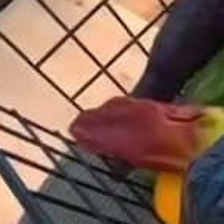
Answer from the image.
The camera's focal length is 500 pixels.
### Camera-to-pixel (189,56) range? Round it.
11 inches

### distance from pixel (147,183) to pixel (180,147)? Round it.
4 inches

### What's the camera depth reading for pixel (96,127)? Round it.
11 inches

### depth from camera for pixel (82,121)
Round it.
11 inches

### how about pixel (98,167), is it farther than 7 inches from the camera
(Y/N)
Y

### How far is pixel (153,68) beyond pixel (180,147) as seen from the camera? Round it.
3 inches

